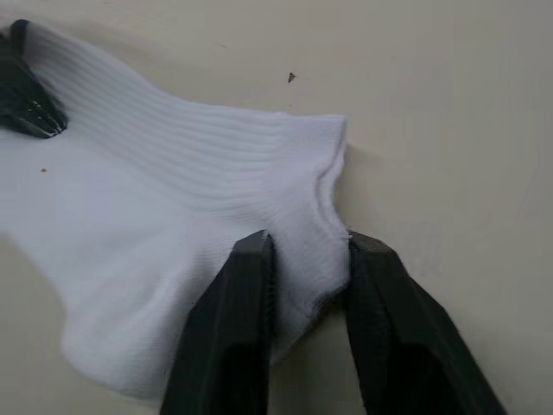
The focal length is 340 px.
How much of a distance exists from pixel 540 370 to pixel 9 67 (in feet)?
0.682

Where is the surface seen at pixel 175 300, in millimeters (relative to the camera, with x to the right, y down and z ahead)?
(-24, 22, 78)

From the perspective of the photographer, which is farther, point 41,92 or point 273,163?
point 41,92

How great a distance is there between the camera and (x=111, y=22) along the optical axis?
19.7 cm

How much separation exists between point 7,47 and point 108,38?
5.8 centimetres

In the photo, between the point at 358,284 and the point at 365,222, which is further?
the point at 365,222

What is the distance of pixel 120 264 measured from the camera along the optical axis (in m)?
0.097

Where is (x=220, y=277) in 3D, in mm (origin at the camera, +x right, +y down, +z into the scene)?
(-12, 14, 69)

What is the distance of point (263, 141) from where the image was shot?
115mm

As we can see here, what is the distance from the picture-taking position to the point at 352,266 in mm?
78

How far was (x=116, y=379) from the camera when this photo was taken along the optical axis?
68mm

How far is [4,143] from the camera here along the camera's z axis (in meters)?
0.142

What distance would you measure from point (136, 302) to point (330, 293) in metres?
0.046

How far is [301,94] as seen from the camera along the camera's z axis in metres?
0.141

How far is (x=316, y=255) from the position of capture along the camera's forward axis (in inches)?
3.24

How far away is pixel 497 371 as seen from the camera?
0.083 m

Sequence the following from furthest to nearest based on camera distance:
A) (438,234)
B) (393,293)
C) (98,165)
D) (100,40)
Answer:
(100,40), (98,165), (438,234), (393,293)

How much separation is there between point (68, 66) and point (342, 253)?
14.9cm

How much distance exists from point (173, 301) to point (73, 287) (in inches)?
1.55

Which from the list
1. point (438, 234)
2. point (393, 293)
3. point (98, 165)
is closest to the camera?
point (393, 293)

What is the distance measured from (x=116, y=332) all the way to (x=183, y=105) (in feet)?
0.297

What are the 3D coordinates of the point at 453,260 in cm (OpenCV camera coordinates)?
(5.1, 1.6, 9.8)

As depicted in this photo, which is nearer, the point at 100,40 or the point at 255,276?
the point at 255,276
